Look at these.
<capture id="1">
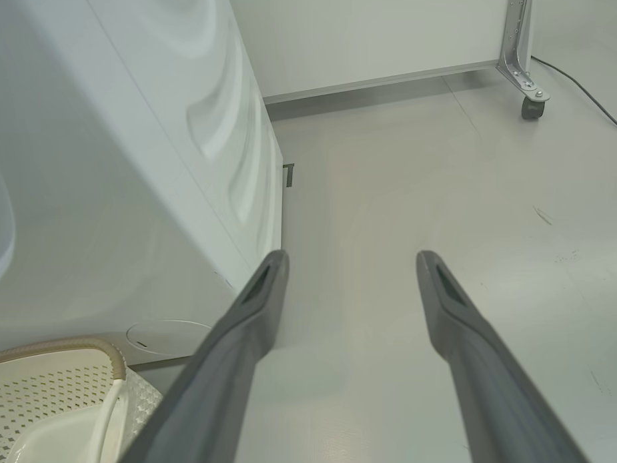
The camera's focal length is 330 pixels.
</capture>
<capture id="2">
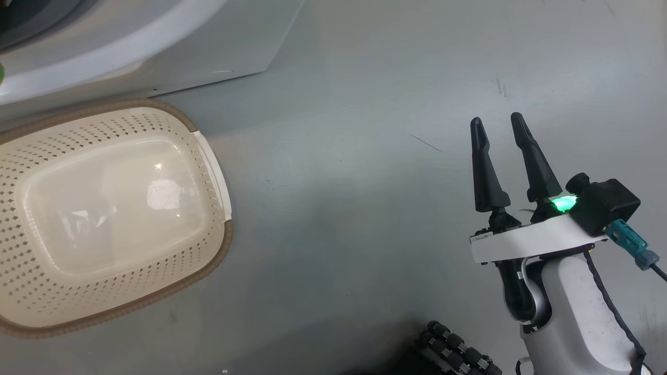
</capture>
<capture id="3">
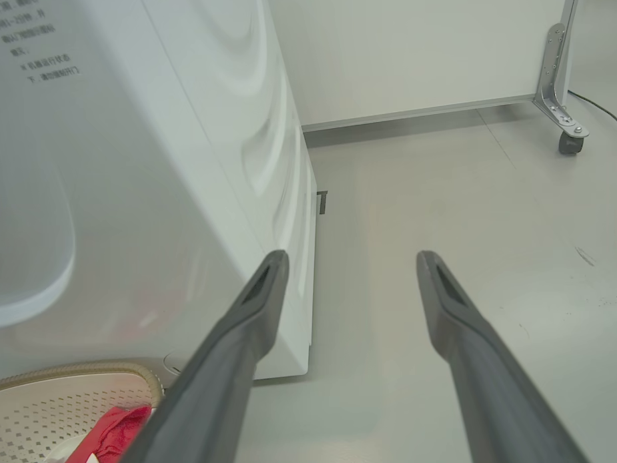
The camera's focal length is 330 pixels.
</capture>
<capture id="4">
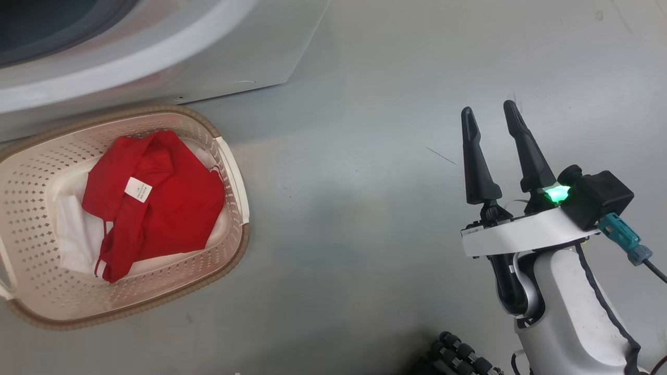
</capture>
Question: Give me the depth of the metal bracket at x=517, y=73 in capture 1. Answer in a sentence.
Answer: The distance from the camera to the metal bracket at x=517, y=73 in capture 1 comes out to 25.8 inches.

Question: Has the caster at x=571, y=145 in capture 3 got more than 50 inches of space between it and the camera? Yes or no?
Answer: no

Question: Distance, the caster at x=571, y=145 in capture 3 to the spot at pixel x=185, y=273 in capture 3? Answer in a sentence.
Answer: Between the caster at x=571, y=145 in capture 3 and the spot at pixel x=185, y=273 in capture 3, the distance is 28.6 inches.

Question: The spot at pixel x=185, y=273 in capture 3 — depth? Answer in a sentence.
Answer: The spot at pixel x=185, y=273 in capture 3 has a depth from the camera of 10.0 inches.

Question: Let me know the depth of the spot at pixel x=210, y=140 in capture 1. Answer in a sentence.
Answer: In camera coordinates, the spot at pixel x=210, y=140 in capture 1 has a depth of 12.4 inches.

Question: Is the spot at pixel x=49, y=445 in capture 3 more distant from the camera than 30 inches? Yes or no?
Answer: no

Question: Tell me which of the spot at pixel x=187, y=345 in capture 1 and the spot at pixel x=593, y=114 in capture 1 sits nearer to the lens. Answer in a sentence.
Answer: Comparing the spot at pixel x=187, y=345 in capture 1 with the spot at pixel x=593, y=114 in capture 1, the nearer to the camera is the spot at pixel x=187, y=345 in capture 1.

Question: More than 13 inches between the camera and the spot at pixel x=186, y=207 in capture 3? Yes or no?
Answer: no

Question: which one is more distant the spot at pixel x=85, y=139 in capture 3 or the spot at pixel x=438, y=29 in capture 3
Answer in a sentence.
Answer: Of the spot at pixel x=85, y=139 in capture 3 and the spot at pixel x=438, y=29 in capture 3, the more remote from the camera is the spot at pixel x=438, y=29 in capture 3.

